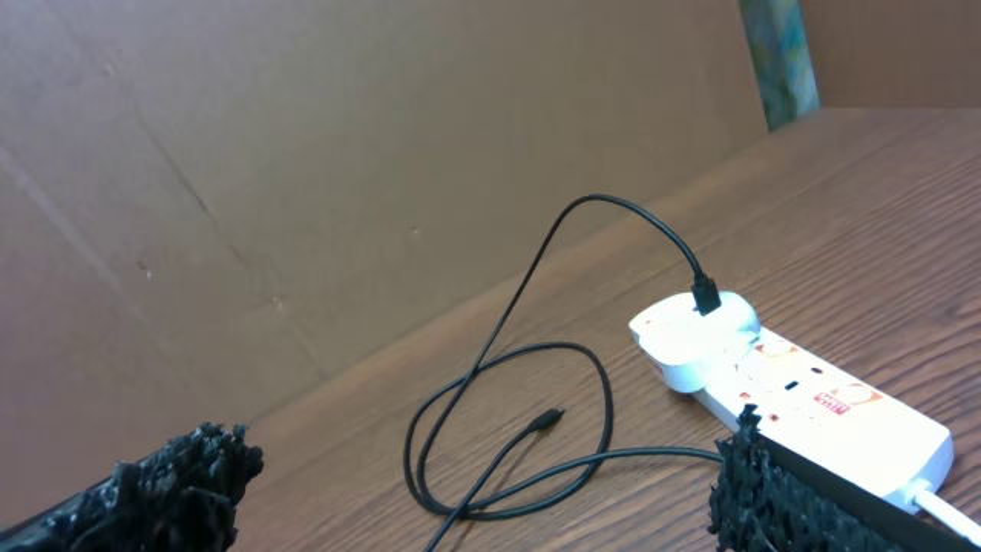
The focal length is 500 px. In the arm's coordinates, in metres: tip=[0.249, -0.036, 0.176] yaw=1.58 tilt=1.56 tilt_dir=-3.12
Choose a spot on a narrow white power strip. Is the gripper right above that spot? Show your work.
Narrow white power strip: pixel (727, 361)
Spot straight below the gripper: below the picture
Offset right in the picture ≈ 0.082 m
Offset up in the picture ≈ 0.180 m
Picture right, in the arm's axes = (cos(yaw), sin(yaw)) = (cos(1.58), sin(1.58)) = (-0.009, 1.000)
Picture up, in the arm's axes = (-sin(yaw), cos(yaw)) = (-1.000, -0.009)
Move = offset right * picture right + offset up * picture up = 0.082 * (-0.009, 1.000) + 0.180 * (-1.000, -0.009) = (-0.181, 0.080) m
Goal = tip + move = (0.249, -0.036) + (-0.181, 0.080) = (0.068, 0.044) m
Length of the move = sqrt((-0.181)^2 + 0.080^2) = 0.198 m
Lined up (within 0.02 m)? 0.198 >= 0.02, so no
